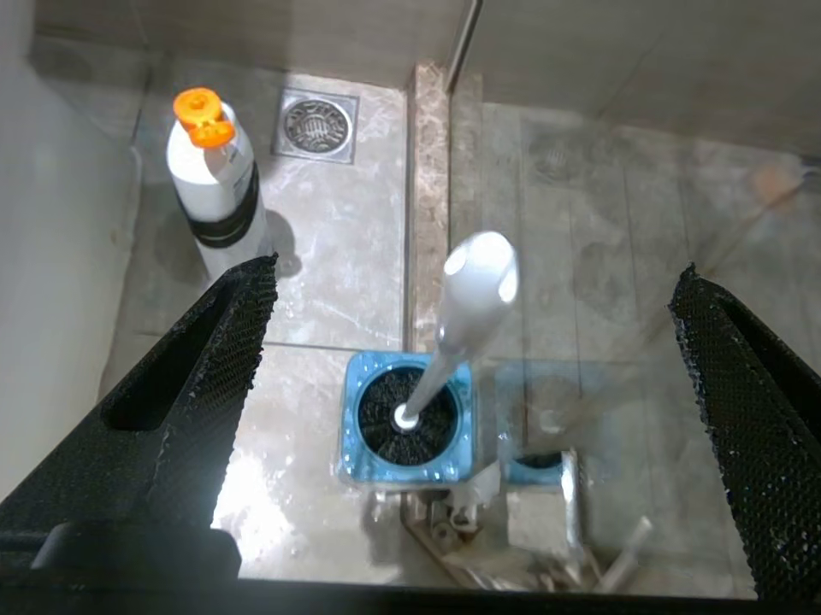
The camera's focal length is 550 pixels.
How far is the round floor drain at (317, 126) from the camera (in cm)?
68.5
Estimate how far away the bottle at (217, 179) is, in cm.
43.1
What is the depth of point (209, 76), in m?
0.687
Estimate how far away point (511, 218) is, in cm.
69.0
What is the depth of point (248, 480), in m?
0.552
